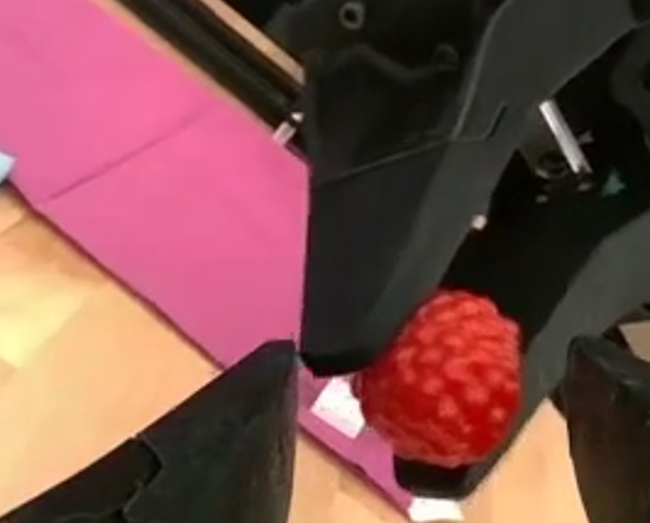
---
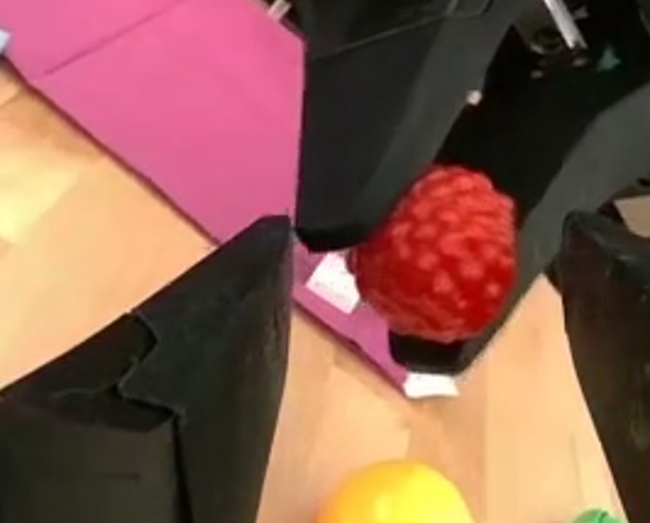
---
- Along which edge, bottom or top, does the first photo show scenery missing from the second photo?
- Top
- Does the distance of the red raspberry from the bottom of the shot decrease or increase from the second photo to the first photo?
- Decrease
